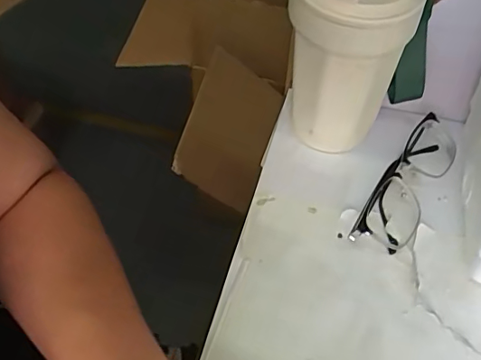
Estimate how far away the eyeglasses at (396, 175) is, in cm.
40.4
